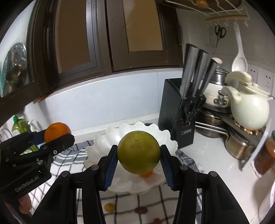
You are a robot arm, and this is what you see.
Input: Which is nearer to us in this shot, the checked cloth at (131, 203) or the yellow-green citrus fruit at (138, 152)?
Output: Pretty sure it's the yellow-green citrus fruit.
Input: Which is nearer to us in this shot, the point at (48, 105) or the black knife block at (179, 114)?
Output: Pretty sure it's the black knife block at (179, 114).
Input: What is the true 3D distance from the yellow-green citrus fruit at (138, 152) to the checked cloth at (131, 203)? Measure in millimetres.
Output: About 221 millimetres.
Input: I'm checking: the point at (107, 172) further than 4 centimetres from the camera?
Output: yep
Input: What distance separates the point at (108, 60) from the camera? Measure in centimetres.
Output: 39.4 centimetres.
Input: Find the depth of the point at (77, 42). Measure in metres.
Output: The depth is 0.371 metres.
